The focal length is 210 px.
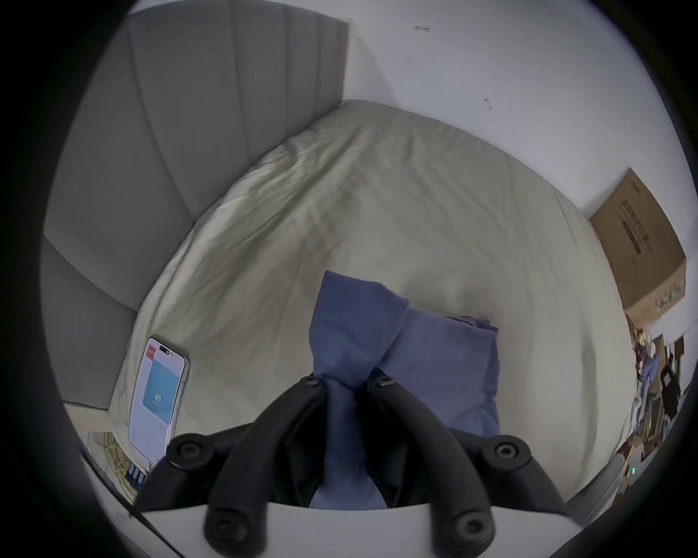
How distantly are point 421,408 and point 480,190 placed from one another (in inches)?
19.23

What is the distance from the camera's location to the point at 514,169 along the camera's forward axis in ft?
1.724

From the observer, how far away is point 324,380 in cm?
9.3

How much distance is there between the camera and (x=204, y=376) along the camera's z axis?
16.6cm

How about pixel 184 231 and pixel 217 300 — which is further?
pixel 184 231

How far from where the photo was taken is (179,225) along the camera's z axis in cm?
22.1

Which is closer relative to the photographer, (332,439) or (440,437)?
(440,437)

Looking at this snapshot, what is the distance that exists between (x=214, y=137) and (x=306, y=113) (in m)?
0.331

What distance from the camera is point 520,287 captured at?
0.267 m

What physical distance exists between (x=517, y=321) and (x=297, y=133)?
2.014 feet

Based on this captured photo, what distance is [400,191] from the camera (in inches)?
13.07

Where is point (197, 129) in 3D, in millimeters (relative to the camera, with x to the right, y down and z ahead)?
(-206, -205, 178)

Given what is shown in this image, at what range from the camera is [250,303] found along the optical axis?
21.2 cm

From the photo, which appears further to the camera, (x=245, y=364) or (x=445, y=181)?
(x=445, y=181)

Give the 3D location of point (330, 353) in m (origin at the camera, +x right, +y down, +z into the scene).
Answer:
(-0.010, 0.037, 0.099)

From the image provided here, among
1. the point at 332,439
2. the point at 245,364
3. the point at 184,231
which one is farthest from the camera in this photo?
the point at 184,231

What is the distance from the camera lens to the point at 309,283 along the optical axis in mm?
232

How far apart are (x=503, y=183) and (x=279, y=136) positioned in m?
0.599

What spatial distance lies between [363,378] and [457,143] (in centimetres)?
74.2

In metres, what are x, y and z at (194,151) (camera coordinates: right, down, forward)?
(-0.213, -0.176, 0.193)

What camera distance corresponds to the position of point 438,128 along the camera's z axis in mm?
570

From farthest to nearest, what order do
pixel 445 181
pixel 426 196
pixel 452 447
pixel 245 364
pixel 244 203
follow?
pixel 445 181 → pixel 426 196 → pixel 244 203 → pixel 245 364 → pixel 452 447

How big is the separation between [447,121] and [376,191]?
71.6 cm
